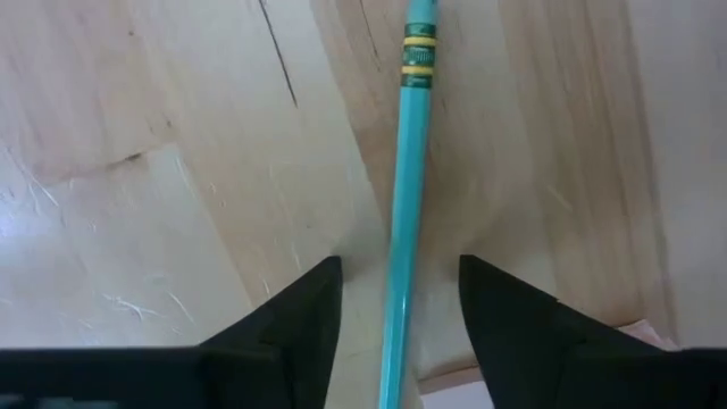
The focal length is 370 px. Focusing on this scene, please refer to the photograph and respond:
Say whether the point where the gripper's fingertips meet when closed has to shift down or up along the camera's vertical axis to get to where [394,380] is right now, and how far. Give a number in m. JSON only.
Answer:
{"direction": "down", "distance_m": 0.029}

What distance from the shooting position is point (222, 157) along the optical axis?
8.8 centimetres

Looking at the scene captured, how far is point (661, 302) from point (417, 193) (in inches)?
3.00

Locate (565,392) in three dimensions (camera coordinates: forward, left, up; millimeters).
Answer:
(57, -31, -29)

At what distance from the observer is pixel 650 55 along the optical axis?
8.1cm

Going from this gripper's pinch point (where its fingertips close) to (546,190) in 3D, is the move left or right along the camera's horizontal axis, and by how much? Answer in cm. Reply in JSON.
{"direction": "right", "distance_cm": 3.4}

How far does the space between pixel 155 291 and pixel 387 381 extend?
0.068m

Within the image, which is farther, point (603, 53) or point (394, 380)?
point (394, 380)

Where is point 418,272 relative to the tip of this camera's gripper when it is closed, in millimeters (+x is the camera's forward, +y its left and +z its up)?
(-14, -3, 2)

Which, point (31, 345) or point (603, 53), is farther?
point (31, 345)

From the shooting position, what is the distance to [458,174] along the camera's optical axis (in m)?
0.089

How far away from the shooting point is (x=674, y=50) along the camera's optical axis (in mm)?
81

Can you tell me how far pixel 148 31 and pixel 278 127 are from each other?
0.034 metres

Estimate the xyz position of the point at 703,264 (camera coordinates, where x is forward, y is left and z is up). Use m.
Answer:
(0.096, -0.089, -0.015)

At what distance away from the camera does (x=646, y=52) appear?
3.19 inches

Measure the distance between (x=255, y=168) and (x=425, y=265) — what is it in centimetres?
4.9

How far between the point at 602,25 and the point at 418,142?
1.85 inches

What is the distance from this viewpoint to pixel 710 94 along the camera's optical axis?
0.084 metres

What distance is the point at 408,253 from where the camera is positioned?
0.295 ft

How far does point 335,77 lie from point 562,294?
0.082 m

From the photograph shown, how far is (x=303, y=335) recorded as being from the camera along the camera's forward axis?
66 millimetres

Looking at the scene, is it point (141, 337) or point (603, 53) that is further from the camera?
point (141, 337)

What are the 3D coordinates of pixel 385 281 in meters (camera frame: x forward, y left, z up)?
(0.096, -0.005, -0.019)

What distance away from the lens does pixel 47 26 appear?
8.0 centimetres

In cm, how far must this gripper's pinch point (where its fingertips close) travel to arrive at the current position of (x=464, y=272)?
2.0
